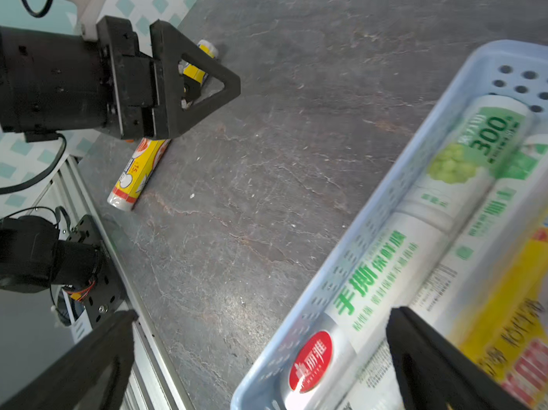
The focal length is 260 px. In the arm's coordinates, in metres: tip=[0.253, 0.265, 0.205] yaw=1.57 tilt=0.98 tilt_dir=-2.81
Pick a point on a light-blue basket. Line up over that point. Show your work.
Light-blue basket: at (545, 86)
Spot straight below the gripper: (339, 321)
Gap right in the picture ≈ 0.173 m
Gap up in the picture ≈ 0.149 m
Picture right, in the arm's axes = (cos(yaw), sin(yaw)) = (cos(1.57), sin(1.57)) = (0.001, 1.000)
Picture up, in the arm's axes = (-sin(yaw), cos(yaw)) = (-1.000, 0.001)
Move = gap right × picture right + gap up × picture up = 0.173 × (0.001, 1.000) + 0.149 × (-1.000, 0.001) = (-0.149, 0.173) m
Goal = tip + move = (0.253, 0.265) + (-0.149, 0.173) = (0.104, 0.438) m
Length of the move = √((-0.149)² + 0.173²) = 0.228 m
Lined up already (within 0.02 m)? 0.228 ≥ 0.02, so no
